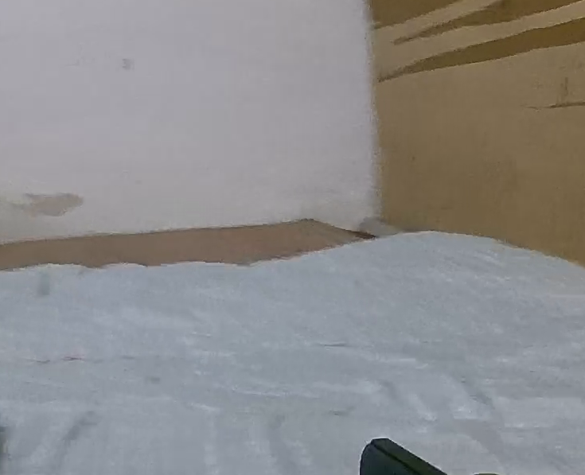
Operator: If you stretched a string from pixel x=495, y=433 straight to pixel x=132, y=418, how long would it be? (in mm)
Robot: 173 mm
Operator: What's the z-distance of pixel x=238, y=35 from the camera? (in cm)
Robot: 144.0 cm
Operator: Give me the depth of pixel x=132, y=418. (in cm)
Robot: 27.2 cm
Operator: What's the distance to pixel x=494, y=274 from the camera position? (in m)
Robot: 0.534 m
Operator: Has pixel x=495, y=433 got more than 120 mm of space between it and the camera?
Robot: yep
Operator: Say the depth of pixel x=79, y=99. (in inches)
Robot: 53.9 in
